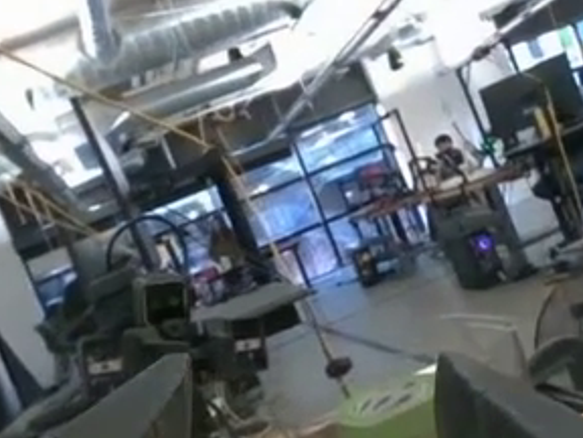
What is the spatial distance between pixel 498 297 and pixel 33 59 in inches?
145.14

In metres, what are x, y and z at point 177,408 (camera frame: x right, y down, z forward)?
(-0.016, 0.026, 0.087)

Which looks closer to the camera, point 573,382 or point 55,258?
point 573,382

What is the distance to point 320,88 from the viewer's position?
5688 millimetres

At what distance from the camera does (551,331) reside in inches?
91.49

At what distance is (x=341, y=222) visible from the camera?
564.8 centimetres

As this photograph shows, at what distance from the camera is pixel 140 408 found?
0.263 ft

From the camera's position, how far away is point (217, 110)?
5.554 metres

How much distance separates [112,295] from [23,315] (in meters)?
4.642

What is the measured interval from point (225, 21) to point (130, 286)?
4534 millimetres

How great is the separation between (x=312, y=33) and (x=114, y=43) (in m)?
1.649

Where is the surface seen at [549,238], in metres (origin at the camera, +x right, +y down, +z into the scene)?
(2.020, 0.160, 5.270)

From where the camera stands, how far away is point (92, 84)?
16.073ft

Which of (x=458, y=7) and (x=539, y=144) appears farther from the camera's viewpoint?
(x=458, y=7)

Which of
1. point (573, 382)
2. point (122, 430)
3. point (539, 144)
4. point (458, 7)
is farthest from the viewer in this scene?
point (458, 7)

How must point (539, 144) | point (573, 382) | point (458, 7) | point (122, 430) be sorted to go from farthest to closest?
point (458, 7), point (539, 144), point (573, 382), point (122, 430)

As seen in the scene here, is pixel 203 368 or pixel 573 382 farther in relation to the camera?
pixel 573 382

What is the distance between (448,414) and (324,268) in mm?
5570

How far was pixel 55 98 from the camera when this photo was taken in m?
4.879

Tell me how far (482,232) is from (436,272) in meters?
0.580

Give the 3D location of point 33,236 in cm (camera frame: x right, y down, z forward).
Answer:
(-201.5, 13.6, 501.3)

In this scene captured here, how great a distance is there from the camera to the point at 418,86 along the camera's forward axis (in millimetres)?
5653

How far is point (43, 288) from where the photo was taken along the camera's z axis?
4954mm
